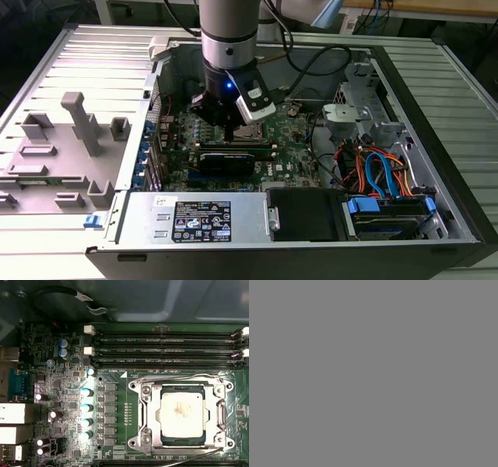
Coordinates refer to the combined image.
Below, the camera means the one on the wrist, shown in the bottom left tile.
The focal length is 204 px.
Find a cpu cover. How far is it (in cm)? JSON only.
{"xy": [182, 446], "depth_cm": 18.9}
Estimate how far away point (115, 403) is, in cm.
19.6
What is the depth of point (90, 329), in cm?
18.1
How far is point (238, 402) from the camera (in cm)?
19.8
